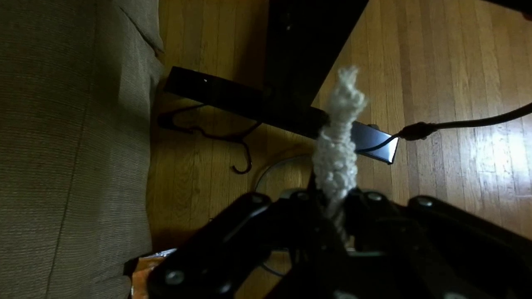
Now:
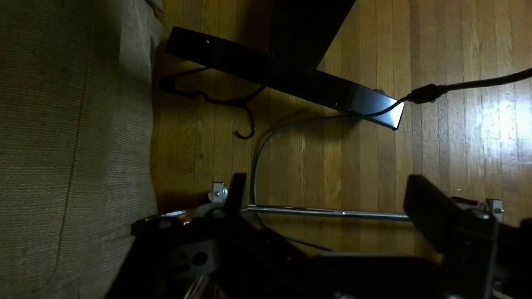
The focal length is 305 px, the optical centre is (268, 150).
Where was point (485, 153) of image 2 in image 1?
[482, 187]
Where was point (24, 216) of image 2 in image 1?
[13, 260]
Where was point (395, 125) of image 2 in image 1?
[390, 160]
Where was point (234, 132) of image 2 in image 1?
[231, 167]
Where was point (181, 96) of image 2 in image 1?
[179, 132]
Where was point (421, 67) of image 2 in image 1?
[413, 102]
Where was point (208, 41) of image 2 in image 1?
[205, 80]
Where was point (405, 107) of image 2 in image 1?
[399, 141]
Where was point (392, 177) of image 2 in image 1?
hidden
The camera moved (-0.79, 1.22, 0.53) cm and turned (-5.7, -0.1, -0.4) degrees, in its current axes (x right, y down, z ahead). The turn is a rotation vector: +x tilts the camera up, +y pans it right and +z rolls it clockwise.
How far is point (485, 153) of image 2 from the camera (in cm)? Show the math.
In image 1: (482, 187)
Lens distortion: small
With the camera's turn undone = (482, 187) rotated by (5.7, 0.1, 0.4) degrees = (481, 158)
Disparity in y = 158 - 153 = 5 px, too small to triangulate
Estimated depth ~ 89.3 cm
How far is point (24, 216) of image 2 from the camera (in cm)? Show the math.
In image 1: (13, 260)
Lens distortion: small
With the camera's turn undone = (13, 260) rotated by (5.7, 0.1, 0.4) degrees = (21, 225)
Disparity in y = 225 - 216 = 9 px, too small to triangulate
Estimated depth ~ 37.9 cm
